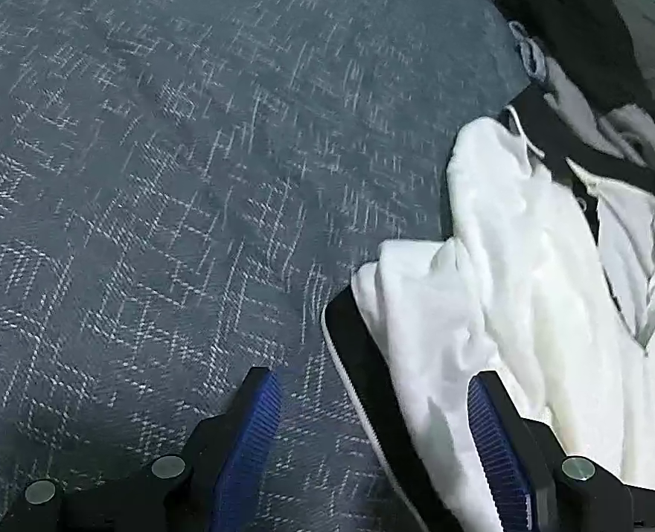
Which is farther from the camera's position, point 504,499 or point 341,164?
point 341,164

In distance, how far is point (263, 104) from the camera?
0.642ft

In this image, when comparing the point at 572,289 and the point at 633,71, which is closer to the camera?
the point at 572,289

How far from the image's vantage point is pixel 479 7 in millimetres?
473

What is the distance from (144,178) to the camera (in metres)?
0.148

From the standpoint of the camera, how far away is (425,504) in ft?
0.479

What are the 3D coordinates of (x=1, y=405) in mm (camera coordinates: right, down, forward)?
(-88, 37, 96)

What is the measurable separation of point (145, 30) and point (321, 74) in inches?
3.80

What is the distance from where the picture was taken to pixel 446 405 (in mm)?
141

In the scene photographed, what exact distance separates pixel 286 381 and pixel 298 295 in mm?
32

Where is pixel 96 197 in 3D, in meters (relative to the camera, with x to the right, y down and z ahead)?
(-0.076, -0.022, 0.136)

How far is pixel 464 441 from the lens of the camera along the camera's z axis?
5.44 inches

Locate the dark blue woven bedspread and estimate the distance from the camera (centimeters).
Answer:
[35, 122], 13.4 centimeters

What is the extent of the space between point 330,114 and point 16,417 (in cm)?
18.6

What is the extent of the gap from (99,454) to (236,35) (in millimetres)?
199

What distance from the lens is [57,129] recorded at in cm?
13.7

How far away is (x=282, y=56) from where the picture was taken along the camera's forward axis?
0.726 ft

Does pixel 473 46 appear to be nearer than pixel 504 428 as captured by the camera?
No
